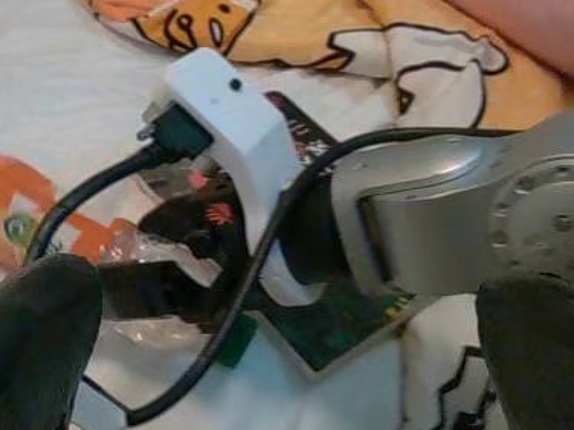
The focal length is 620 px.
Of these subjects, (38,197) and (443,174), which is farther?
(38,197)

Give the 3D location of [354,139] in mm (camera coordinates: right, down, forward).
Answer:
(28, -31, 262)

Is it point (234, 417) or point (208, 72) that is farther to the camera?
point (234, 417)

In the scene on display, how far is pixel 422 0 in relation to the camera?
597 mm

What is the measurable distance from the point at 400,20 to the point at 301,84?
10.3 cm

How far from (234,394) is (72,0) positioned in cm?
45.1

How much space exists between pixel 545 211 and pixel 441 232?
0.117 feet

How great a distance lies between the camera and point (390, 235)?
239mm

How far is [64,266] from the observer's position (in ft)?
0.295

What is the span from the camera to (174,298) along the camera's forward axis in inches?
11.08

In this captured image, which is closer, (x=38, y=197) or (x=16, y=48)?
(x=38, y=197)

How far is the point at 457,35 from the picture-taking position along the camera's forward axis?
1.797ft

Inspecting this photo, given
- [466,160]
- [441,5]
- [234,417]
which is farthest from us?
[441,5]

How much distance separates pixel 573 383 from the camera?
3.12 inches

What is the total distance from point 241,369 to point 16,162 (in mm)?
177

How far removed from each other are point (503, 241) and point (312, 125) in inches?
10.83

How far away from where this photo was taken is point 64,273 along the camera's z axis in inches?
3.46

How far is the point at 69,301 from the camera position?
85mm

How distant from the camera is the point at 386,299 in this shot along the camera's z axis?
37.8 cm

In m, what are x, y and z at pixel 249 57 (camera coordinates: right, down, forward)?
(-0.034, -0.142, 0.563)

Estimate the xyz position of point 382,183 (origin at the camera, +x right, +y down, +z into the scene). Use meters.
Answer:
(0.036, -0.011, 0.238)

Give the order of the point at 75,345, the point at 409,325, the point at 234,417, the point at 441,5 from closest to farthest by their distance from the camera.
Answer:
1. the point at 75,345
2. the point at 234,417
3. the point at 409,325
4. the point at 441,5

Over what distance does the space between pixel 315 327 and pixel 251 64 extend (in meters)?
0.297
